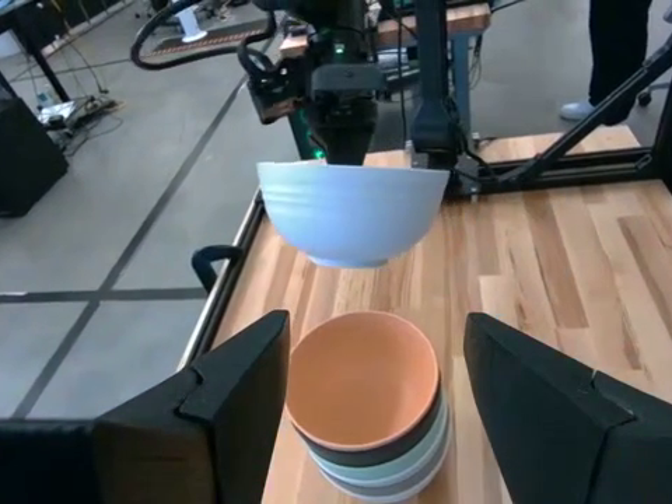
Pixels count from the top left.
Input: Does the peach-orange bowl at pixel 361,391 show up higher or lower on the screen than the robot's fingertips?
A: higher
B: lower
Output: B: lower
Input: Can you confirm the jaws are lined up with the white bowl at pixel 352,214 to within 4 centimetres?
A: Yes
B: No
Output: A: Yes
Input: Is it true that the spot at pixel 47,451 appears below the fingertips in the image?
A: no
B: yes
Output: B: yes
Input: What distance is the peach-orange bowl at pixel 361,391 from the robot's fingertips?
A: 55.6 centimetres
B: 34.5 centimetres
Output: B: 34.5 centimetres
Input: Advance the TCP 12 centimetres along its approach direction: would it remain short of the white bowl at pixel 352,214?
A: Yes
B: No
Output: A: Yes
